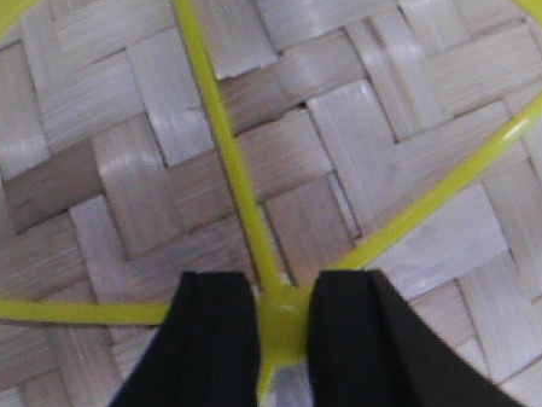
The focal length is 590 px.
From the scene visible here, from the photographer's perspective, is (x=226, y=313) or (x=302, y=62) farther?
(x=302, y=62)

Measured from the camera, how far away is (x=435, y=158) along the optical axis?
14.0cm

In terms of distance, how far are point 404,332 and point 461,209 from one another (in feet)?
0.183

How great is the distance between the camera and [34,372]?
134mm

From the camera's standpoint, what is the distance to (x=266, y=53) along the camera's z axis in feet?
0.451

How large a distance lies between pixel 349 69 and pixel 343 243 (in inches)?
1.63

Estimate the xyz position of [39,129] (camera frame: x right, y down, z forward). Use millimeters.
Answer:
(-54, -17, 138)

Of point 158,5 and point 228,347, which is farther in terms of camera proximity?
point 158,5

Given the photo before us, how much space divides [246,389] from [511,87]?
0.103 meters

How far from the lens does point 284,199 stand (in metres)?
0.134

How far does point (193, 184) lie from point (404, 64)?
59 mm

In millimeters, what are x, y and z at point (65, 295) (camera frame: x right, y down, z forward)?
(-45, 20, 134)

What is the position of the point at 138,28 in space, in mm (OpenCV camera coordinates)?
(-32, -42, 139)

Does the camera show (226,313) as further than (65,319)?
No

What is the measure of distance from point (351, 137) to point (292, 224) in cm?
2.5

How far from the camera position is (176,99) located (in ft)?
0.446

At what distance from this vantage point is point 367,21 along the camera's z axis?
14.3 cm

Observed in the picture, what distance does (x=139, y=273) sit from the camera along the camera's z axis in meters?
0.133

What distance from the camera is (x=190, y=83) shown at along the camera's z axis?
5.37 inches

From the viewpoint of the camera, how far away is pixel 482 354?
0.449 ft

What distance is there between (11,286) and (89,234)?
0.068ft
